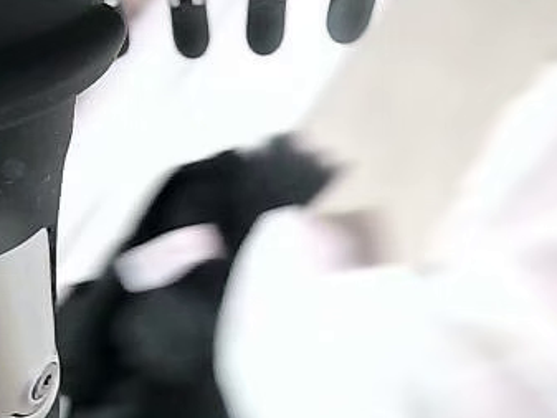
Guess how far the point at column 50, row 43 is from the lens. [mm] A rough figure will do. Digits only.
=> 54
Checking: how far is the point at column 318, row 400 from my camera right now? [mm] A rough figure will do. Digits only.
=> 263
Please report the distance between the lens and the point at column 514, row 232. [mm] A rough figure will do. Digits only.
=> 261
From where this photo was taken, how far away is the point at column 433, row 359? [mm] A rough figure will do. Digits only.
=> 240
